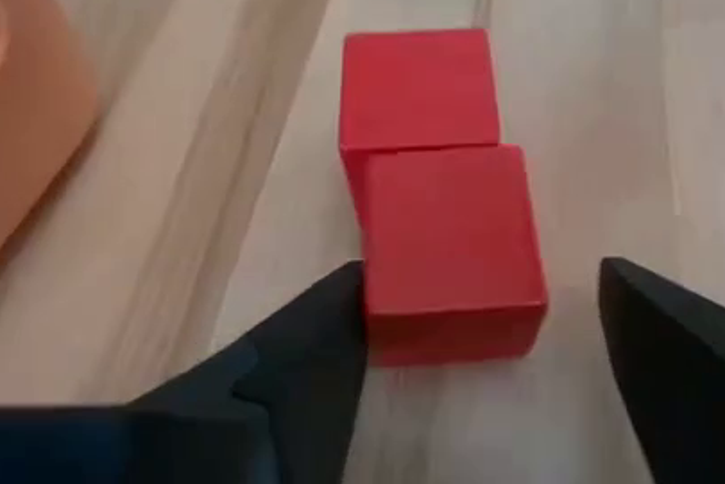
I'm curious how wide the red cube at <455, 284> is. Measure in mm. 28 millimeters
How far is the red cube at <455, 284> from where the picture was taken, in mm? 91 millimeters
